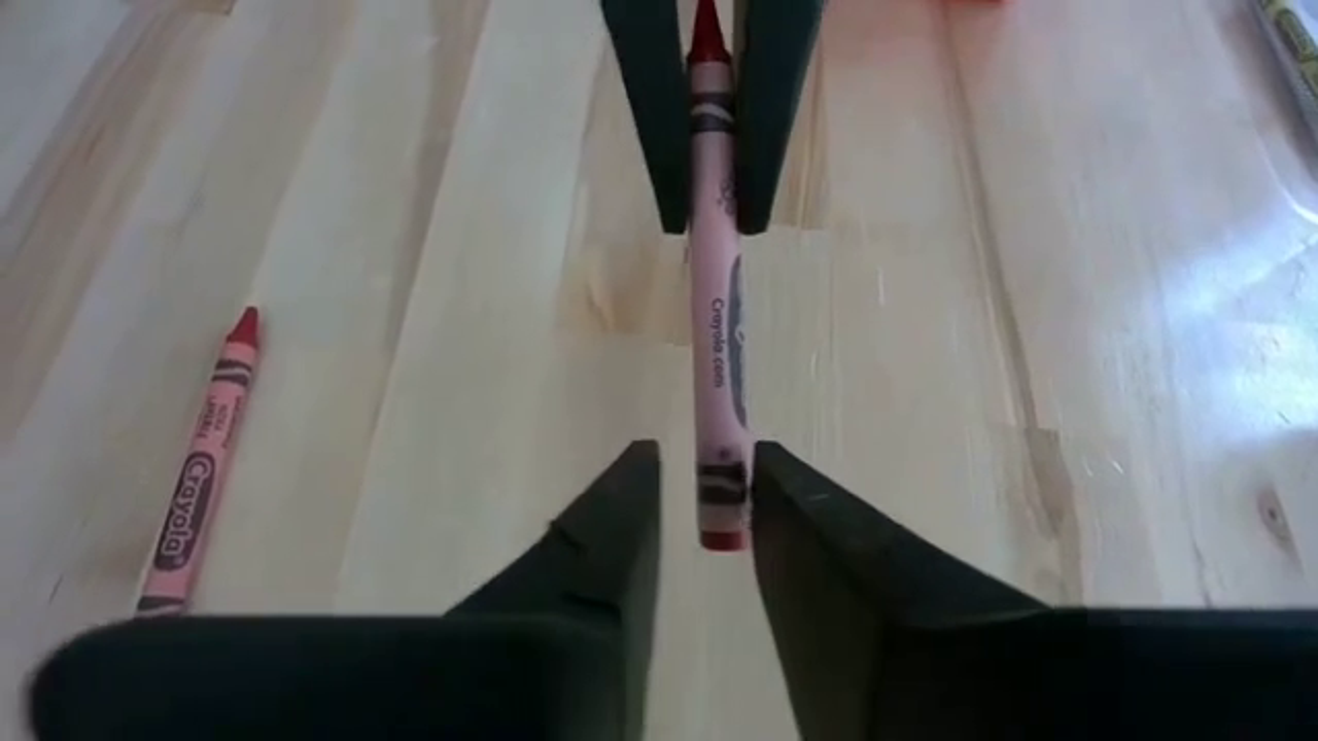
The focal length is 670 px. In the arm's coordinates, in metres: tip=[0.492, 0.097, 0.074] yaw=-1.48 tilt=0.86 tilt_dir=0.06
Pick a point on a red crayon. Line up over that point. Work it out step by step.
Red crayon: pixel (176, 556)
Spot straight below the gripper: (717, 481)
Error right in the picture ≈ -0.120 m
Error up in the picture ≈ -0.001 m
Picture right, in the arm's axes = (cos(yaw), sin(yaw)) = (cos(-1.48), sin(-1.48)) = (0.091, -0.996)
Picture up, in the arm's axes = (-sin(yaw), cos(yaw)) = (0.996, 0.091)
Move = error right · picture right + error up · picture up = -0.120 · (0.091, -0.996) + (-0.001) · (0.996, 0.091) = (-0.012, 0.119) m
Target = tip + move = (0.492, 0.097) + (-0.012, 0.119) = (0.480, 0.216) m
Distance to move = √((-0.012)² + 0.119²) = 0.120 m
Already lined up (within 0.02 m)? 0.120 ≥ 0.02, so no
